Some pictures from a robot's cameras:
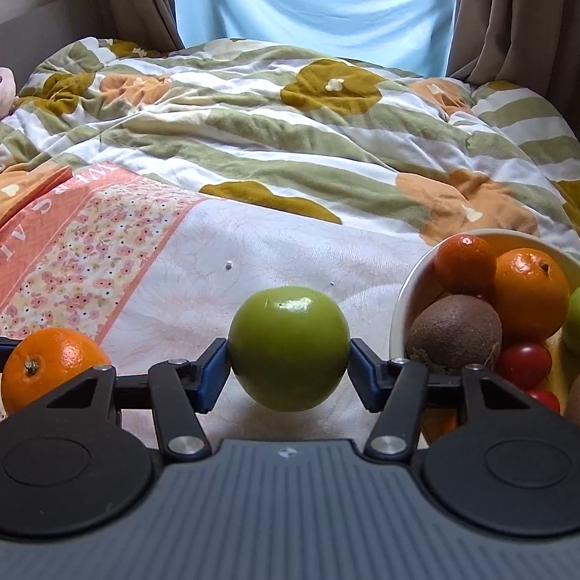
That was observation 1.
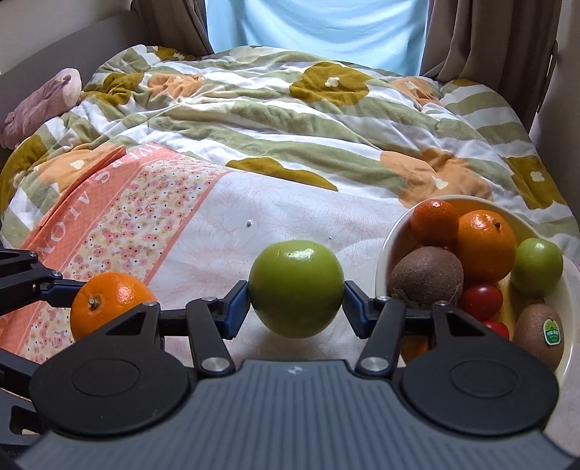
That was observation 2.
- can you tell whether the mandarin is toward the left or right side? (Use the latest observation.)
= right
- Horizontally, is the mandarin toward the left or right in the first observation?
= right
